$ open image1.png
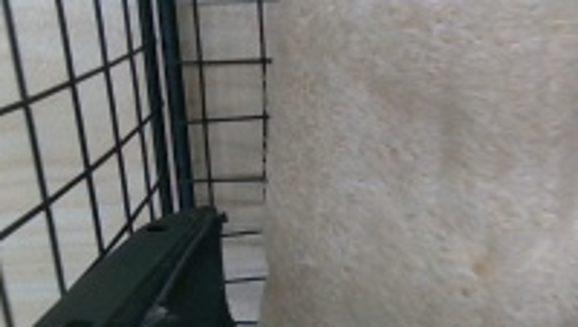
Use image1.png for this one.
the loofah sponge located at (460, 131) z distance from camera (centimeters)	8
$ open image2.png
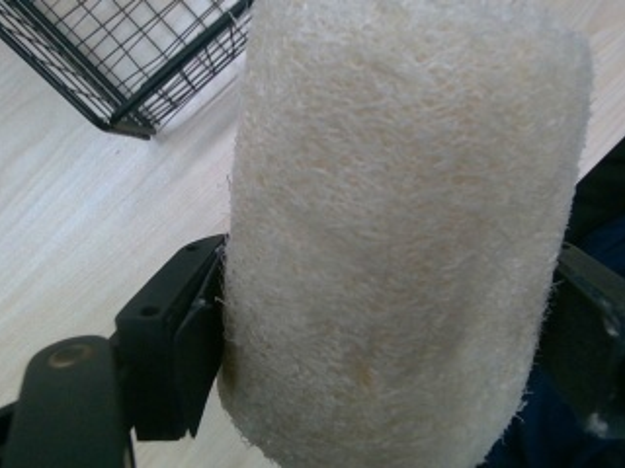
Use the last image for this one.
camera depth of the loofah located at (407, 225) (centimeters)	6
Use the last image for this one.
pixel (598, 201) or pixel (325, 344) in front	pixel (325, 344)
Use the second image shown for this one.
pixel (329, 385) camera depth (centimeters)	7
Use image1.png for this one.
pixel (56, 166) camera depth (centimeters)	15
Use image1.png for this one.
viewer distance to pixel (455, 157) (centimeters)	8
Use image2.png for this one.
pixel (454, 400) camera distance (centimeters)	7
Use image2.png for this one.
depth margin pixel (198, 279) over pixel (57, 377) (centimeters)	2
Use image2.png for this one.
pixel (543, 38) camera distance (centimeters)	5
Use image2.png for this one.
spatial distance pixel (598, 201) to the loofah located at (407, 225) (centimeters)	35
